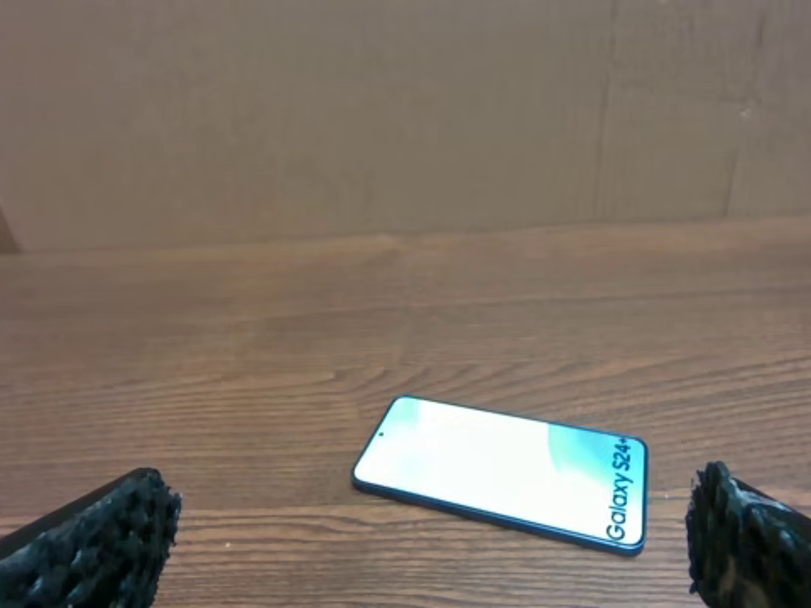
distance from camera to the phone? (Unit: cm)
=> 29.9 cm.
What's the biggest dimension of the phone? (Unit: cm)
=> 15.6 cm.
